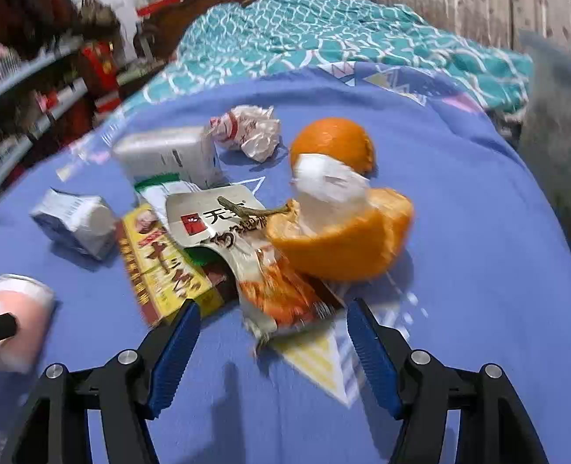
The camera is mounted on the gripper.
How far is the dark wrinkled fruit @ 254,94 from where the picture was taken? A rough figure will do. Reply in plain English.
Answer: I can't see the dark wrinkled fruit here.
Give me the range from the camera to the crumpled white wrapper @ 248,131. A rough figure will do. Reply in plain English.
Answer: About 26 cm from the camera.
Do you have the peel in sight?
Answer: Yes
